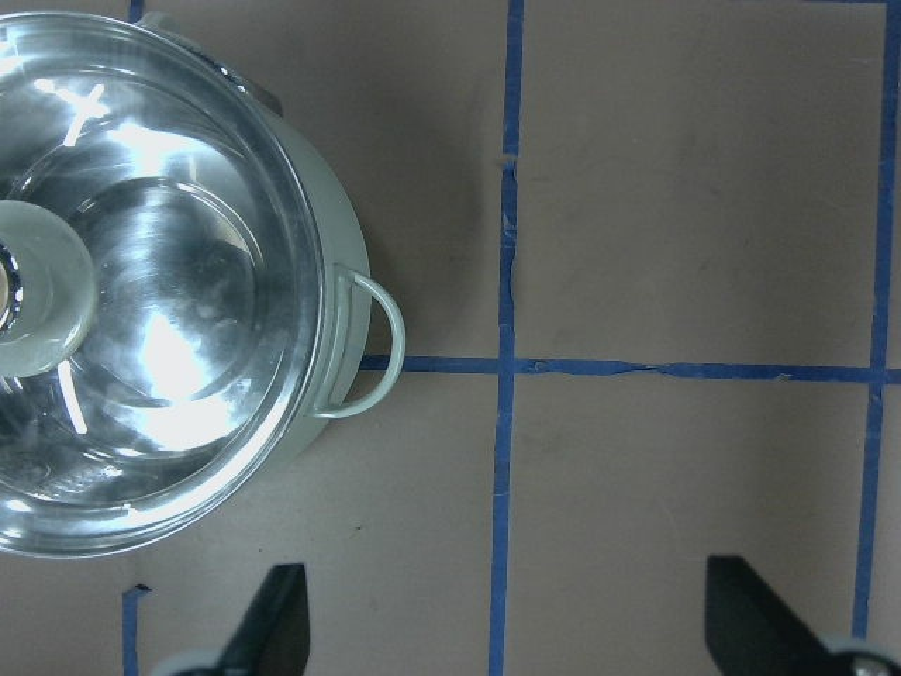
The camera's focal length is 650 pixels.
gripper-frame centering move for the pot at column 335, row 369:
left 72 millimetres, then up 27 millimetres
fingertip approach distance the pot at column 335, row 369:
170 millimetres
